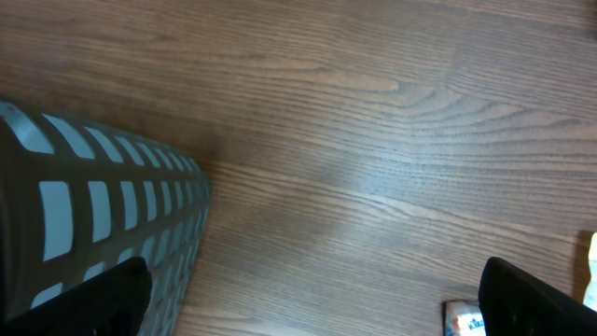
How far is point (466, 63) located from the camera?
1.038 ft

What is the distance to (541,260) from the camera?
0.312 meters

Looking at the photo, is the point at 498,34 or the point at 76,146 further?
the point at 498,34

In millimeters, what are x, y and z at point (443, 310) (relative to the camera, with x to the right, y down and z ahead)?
(153, 150, 319)

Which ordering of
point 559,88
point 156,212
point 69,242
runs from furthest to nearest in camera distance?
point 559,88, point 156,212, point 69,242

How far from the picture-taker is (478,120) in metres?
0.316

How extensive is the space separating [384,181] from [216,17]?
260mm

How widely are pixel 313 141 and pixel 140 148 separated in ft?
0.595

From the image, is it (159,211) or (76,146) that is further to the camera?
(159,211)

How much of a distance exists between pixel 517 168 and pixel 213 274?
1.135ft

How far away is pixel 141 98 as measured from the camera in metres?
0.344

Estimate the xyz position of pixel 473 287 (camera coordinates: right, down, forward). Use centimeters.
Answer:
(18.4, 12.5, 31.7)

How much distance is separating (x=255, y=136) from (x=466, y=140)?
0.226 metres

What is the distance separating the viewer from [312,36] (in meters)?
0.329

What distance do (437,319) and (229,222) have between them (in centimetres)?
24.6

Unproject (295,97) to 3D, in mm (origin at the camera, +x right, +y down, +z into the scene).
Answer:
(-5, -78, 331)

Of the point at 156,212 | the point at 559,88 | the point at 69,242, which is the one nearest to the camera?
the point at 69,242

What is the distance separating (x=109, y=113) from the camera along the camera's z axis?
1.139 feet

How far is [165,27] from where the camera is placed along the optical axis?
34.2 cm

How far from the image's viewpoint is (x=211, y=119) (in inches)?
13.31

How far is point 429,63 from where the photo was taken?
32.0 centimetres

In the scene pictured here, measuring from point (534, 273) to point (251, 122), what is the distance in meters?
0.339

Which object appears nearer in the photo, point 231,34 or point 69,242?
point 69,242
